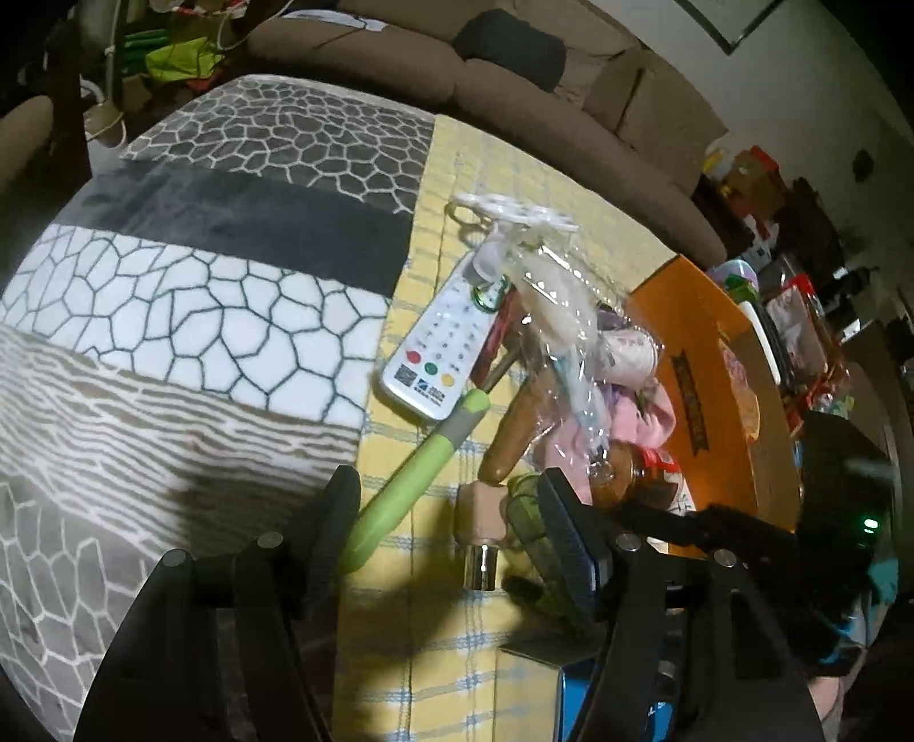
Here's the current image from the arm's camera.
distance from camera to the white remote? The distance from the camera to the white remote is 19.1 cm.
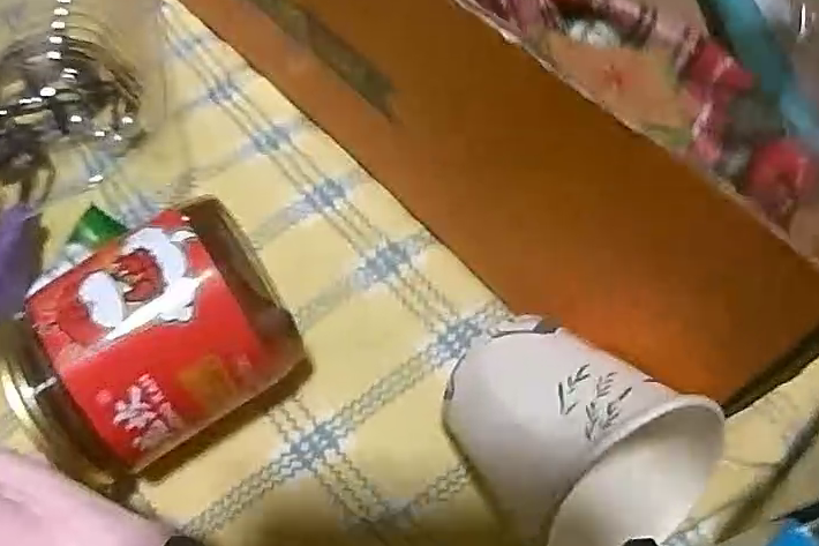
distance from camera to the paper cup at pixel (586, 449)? The distance from the camera to the paper cup at pixel (586, 449) is 12.7 cm.
